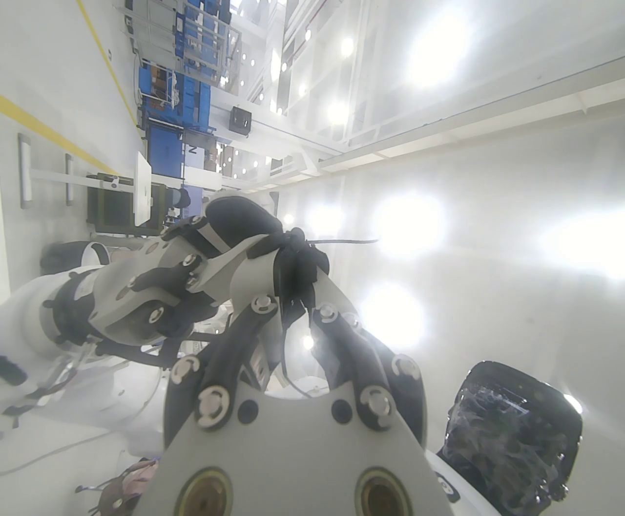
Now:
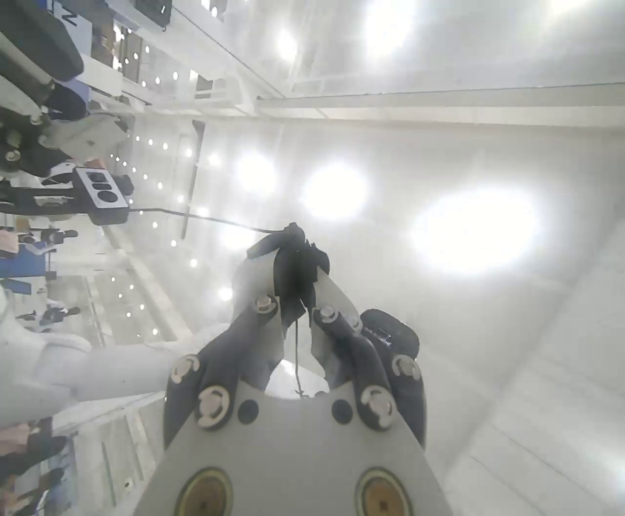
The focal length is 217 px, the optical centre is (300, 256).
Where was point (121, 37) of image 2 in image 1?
[220, 150]
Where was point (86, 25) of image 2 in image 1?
[201, 151]
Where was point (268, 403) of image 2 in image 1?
on the gripper
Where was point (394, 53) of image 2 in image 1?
[448, 80]
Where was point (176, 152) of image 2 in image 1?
hidden
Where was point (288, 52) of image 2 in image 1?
[340, 117]
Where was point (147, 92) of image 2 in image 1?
[237, 181]
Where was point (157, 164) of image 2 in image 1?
hidden
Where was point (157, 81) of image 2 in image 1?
[244, 171]
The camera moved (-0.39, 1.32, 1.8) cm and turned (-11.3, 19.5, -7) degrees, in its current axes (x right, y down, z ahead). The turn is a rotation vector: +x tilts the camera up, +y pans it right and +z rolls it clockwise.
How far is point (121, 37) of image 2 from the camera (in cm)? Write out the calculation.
Match in image 1: (220, 150)
Lens distortion: small
Corrected for the turn = (220, 150) rotated by (11.3, -19.5, 7) degrees = (121, 37)
Shift in x = 121 - 121 = 0 px, too small to triangulate
Depth by eye: about 435.6 cm
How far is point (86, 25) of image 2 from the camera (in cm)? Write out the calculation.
Match in image 1: (201, 151)
Lens distortion: small
Corrected for the turn = (201, 151) rotated by (11.3, -19.5, 7) degrees = (87, 27)
Shift in y = 27 - 25 = 2 px, too small to triangulate
Depth by eye: about 386.5 cm
